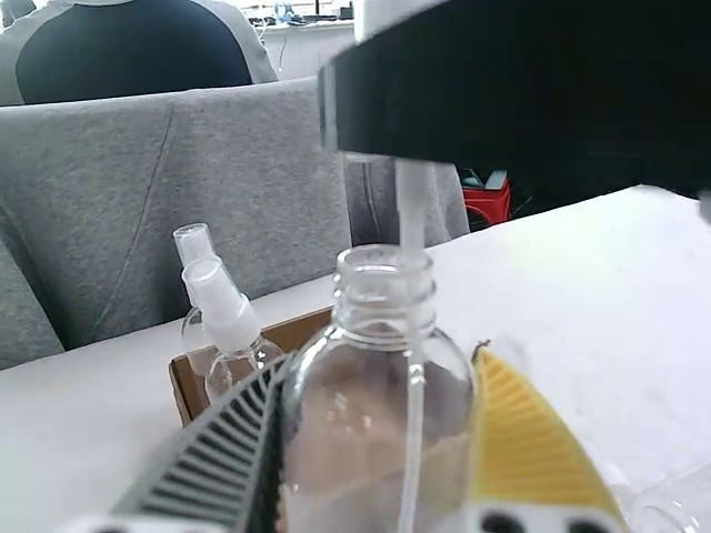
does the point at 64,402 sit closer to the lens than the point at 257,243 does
Yes.
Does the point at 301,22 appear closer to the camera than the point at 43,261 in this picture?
No.
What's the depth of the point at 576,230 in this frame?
Around 56.0 cm.
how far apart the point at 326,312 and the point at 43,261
Around 27.7 cm.
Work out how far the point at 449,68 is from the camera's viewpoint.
Around 5.9 cm.
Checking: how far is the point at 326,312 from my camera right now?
Around 36.2 cm.
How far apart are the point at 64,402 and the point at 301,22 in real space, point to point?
Around 219.5 cm.
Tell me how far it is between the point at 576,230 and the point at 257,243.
Around 34.9 cm.
